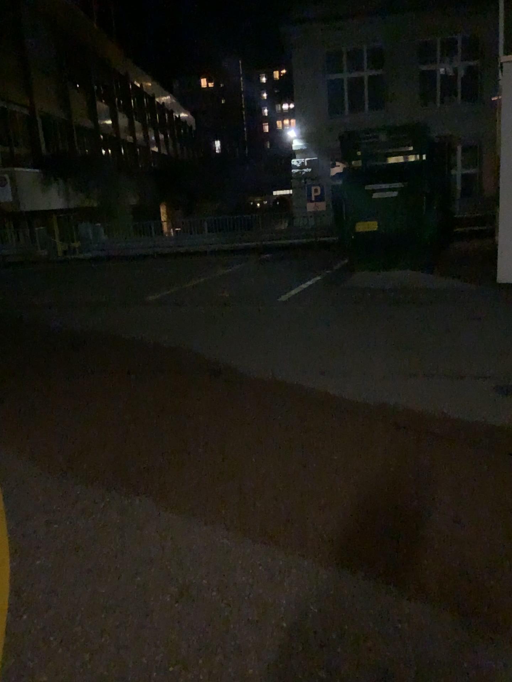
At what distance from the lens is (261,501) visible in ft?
9.72

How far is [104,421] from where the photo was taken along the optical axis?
4254mm

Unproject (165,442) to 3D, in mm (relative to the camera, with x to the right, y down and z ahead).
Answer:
(-597, 726, 3793)

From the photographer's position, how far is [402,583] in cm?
224

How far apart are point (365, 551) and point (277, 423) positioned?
1636mm

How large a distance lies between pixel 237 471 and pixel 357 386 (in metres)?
1.78

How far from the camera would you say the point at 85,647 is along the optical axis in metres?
2.00

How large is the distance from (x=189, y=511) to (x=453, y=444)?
5.56ft

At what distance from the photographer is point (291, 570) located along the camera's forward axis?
2.38 metres

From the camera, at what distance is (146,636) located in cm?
204

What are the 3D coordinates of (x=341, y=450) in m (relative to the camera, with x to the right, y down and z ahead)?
(0.54, 0.73, 3.55)

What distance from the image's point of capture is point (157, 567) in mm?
2447

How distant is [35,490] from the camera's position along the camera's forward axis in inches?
127

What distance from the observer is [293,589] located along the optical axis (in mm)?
2256

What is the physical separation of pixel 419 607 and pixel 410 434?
1.73 meters

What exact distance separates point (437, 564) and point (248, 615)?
32.0 inches

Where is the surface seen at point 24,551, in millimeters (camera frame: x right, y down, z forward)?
(-1060, 1002, 2613)
